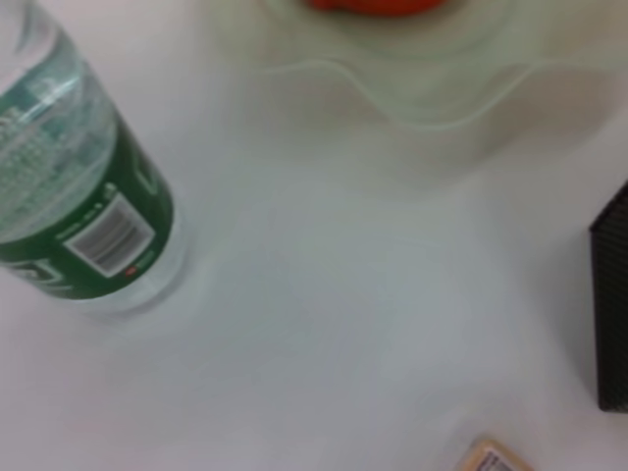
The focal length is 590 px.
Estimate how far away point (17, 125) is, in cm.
13.7
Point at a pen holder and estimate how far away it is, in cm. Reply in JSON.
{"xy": [613, 295], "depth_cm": 20.1}
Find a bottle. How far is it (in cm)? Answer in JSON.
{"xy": [69, 196], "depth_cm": 15.7}
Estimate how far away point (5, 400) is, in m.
0.22
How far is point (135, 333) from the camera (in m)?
0.23
